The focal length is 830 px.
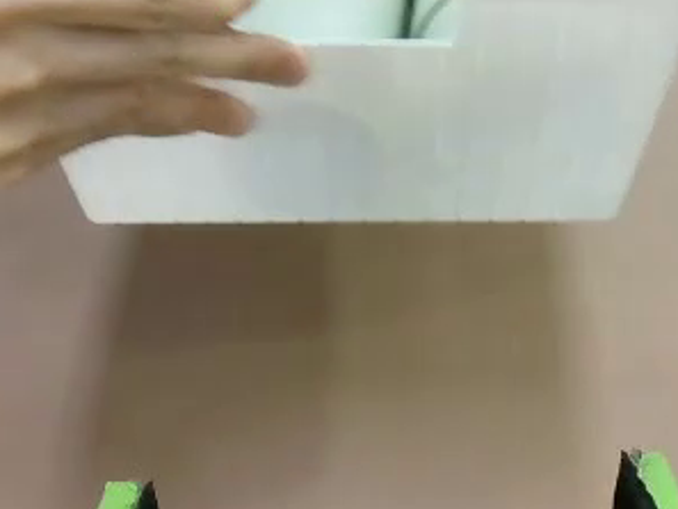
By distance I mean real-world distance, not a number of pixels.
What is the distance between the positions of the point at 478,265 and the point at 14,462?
0.319 meters

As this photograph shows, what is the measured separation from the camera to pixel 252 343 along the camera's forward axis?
509 millimetres

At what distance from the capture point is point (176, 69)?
0.228 metres

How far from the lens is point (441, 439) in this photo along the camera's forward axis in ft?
1.533

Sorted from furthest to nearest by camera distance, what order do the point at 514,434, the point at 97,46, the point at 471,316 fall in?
the point at 471,316 → the point at 514,434 → the point at 97,46

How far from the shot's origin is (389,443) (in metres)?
0.465

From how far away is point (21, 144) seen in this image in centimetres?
21.9

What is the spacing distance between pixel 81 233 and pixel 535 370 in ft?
1.055

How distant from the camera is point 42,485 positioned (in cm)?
44.9

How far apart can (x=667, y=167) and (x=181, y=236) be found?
0.364 meters

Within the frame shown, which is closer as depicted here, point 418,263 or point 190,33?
point 190,33

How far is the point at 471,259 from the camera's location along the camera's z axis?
1.792 feet

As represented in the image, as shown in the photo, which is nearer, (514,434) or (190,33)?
(190,33)

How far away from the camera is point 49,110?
21.9 centimetres

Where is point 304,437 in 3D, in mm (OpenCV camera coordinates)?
(-20, 105, 470)

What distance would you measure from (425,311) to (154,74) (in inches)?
12.83

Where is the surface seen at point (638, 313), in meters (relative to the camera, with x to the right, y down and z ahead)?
(0.195, 0.039, 0.517)

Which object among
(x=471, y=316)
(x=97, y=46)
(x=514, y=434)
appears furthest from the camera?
(x=471, y=316)

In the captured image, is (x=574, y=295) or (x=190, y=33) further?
(x=574, y=295)

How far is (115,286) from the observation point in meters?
0.537

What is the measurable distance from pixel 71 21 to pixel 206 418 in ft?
1.038

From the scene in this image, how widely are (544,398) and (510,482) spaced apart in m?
0.059

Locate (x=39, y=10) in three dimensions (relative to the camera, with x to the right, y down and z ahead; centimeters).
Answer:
(-7.7, -6.3, 19.7)
